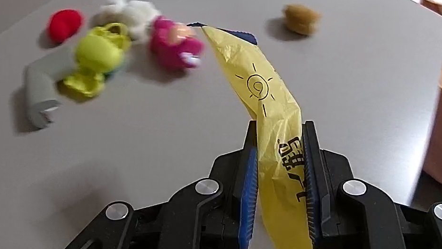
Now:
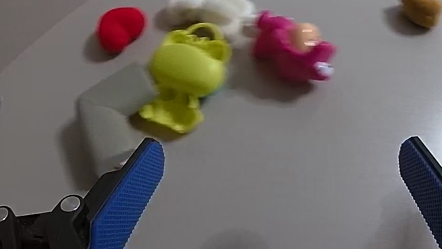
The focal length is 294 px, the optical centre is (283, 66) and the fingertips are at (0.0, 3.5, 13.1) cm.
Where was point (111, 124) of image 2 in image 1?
[44, 84]
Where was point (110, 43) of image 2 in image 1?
[56, 35]
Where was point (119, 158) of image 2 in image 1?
[44, 105]
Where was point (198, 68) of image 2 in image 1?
[103, 52]
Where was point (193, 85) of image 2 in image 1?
[98, 64]
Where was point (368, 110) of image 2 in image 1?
[225, 95]
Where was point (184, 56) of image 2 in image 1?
[95, 43]
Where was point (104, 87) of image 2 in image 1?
[44, 60]
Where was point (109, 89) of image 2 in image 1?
[46, 62]
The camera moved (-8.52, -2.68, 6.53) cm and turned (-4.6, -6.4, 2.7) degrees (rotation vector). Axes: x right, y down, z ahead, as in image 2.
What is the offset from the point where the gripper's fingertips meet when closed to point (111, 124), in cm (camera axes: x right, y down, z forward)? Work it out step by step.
Same point in image 1: (44, 84)
Lens distortion: noticeable, but triangulation still works here
Without the rotation = (44, 84) rotated by (4.6, 6.4, -2.7) degrees = (95, 69)
Parallax in y = 69 - 124 = -55 px
Pixels from centre = 69 - 66 = 3 px
Depth = (focal length * move down - pixels from centre * move ahead) / parallax = (294 * (-2.68) - 3 * 6.53) / (-55) = (-787.92 - 19.59) / (-55) = -807.51 / (-55) = 14.7 cm
Right of the camera ≈ -10.0 cm
Down from the camera ≈ 3.3 cm
Offset = (right, down, depth) - fingertips = (-10.0, 3.3, 14.7) - (0.0, 3.5, 13.1) = (-10.0, -0.2, 1.6) cm
Would closing now pinch that exact spot? no
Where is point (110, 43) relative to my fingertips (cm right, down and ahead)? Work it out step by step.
Same point in image 1: (56, 35)
Lens distortion: too large to triangulate
Depth ≈ 21.8 cm
Right of the camera ≈ -14.6 cm
Down from the camera ≈ -1.9 cm
Offset = (right, down, depth) - fingertips = (-14.6, -1.9, 21.8) - (0.0, 3.5, 13.1) = (-14.6, -5.4, 8.7) cm
Would closing now pinch that exact spot? no
